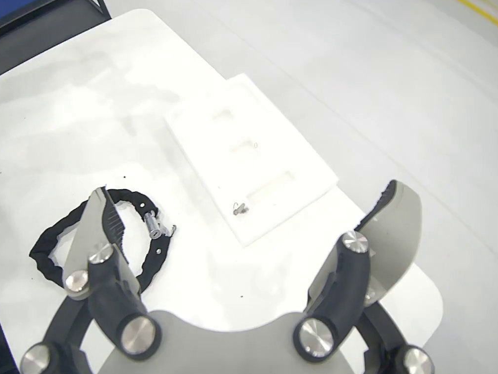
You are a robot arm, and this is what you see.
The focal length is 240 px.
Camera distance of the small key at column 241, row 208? The small key at column 241, row 208 sits about 39.3 centimetres away.
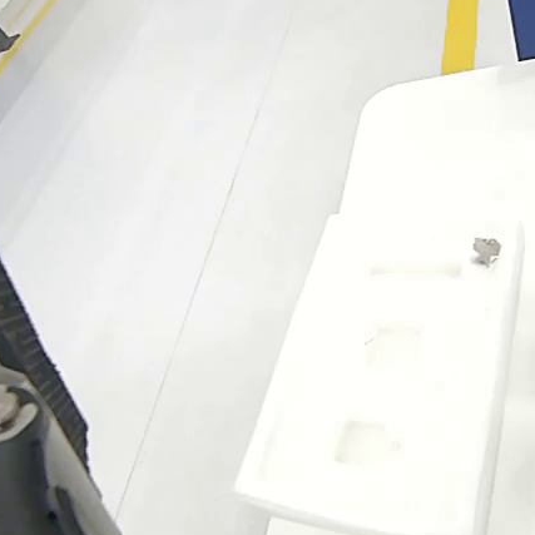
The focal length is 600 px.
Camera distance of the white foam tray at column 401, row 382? The white foam tray at column 401, row 382 sits about 50.9 centimetres away.
